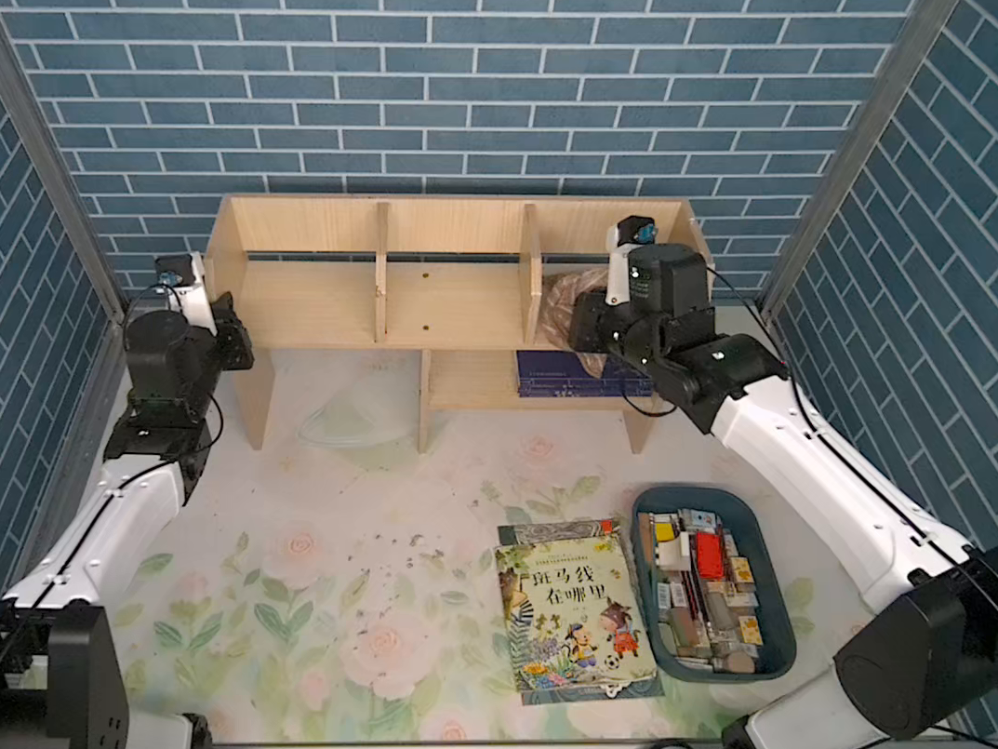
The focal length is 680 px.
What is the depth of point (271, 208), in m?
0.858
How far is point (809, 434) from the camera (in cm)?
51.8
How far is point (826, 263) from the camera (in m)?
1.123
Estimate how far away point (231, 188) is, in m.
1.091
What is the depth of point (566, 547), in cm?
92.4
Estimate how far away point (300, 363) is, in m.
1.142
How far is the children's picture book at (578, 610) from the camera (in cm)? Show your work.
True span ≈ 22.8 cm
Edges: (563, 520), (592, 701)
Apparent span = √((592 − 563)² + (701 − 520)²) = 183 px
Distance from the camera = focal length × true span / apparent span = 680 × 22.8 / 183 = 84.7 cm
